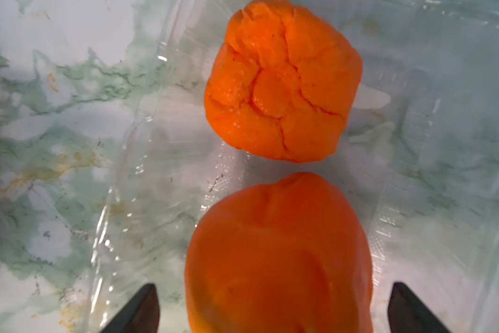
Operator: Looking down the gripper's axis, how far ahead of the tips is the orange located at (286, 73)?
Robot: about 51 mm
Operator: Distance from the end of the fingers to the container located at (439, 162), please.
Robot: about 106 mm
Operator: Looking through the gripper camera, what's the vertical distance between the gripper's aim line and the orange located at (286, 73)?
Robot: up by 51 mm
